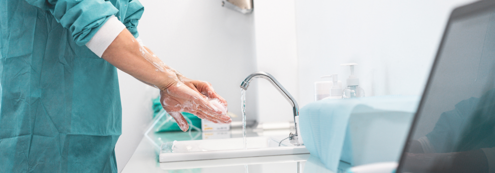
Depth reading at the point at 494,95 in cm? 38.6 centimeters
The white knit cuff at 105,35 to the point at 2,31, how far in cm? 31.7 centimeters
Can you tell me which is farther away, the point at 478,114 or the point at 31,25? the point at 31,25
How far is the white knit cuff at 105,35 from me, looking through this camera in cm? 77.6 centimeters
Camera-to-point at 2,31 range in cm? 87.8 centimeters
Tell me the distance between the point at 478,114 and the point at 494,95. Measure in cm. 2.6 centimeters
